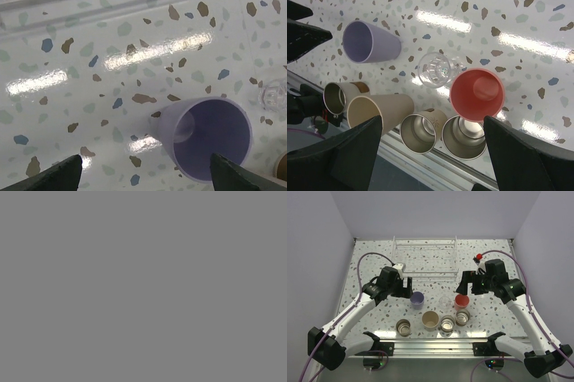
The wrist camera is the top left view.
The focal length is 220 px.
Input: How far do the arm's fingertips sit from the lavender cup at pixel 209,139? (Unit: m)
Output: 0.13
